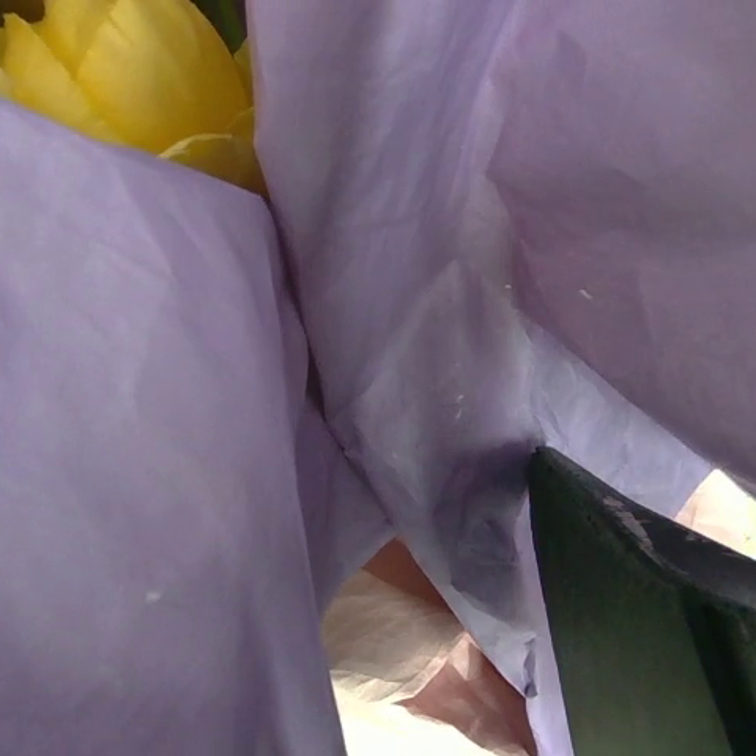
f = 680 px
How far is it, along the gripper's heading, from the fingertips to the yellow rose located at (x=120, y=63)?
0.8 in more.

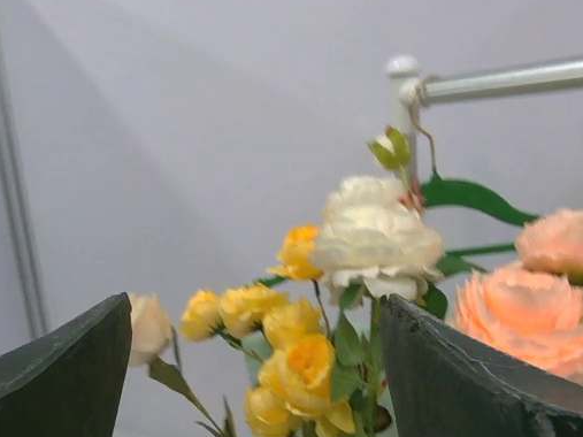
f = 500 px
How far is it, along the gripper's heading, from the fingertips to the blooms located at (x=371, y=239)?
3.5 in more.

